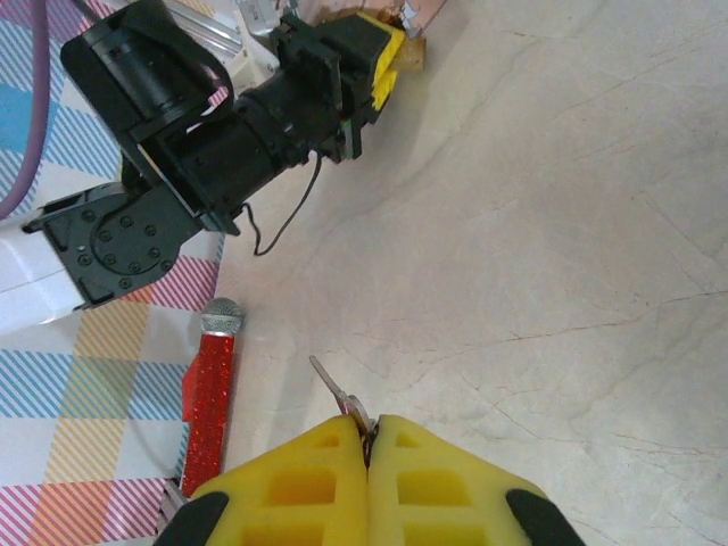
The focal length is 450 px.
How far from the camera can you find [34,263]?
0.236 meters

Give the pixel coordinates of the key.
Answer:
(333, 387)

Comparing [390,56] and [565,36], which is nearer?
[565,36]

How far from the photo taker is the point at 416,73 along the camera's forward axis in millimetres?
366

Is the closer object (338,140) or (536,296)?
(536,296)

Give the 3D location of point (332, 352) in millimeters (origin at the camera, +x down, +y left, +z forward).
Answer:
(66, 22, 384)

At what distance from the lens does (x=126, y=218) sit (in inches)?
9.83

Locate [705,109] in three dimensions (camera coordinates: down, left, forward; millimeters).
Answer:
(-70, -148, 189)

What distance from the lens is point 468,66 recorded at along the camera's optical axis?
31.7 cm

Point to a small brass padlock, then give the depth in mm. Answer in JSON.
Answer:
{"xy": [412, 55], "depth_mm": 346}

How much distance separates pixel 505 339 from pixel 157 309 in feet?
1.968

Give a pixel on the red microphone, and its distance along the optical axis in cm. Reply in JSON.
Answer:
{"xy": [213, 398], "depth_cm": 53.1}

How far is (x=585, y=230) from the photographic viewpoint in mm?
222

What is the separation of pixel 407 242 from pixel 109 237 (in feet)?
0.639

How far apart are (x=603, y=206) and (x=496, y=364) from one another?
0.099m

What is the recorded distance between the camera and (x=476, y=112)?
0.301 metres

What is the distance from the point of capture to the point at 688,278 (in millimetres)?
182

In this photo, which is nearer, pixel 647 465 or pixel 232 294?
pixel 647 465

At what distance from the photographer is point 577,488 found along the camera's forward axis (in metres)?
0.201

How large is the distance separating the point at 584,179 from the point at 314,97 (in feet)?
0.572
